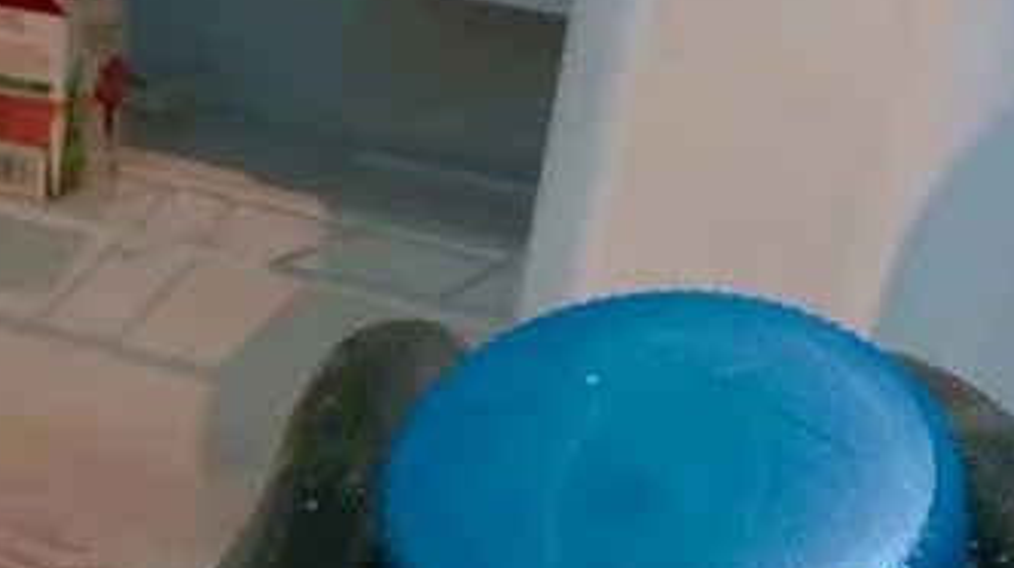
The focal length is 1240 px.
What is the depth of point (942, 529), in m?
0.062
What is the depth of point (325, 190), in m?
0.513
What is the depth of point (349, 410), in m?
0.079
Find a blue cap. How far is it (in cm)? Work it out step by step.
Position in the image: (676, 508)
Opposite edges: (383, 563), (963, 563)
Apparent span = 963 - 383 = 580 px
Real span ≈ 2.9 cm
Distance from the camera = focal length × real span / apparent span = 1240 × 2.9 / 580 = 6.2 cm
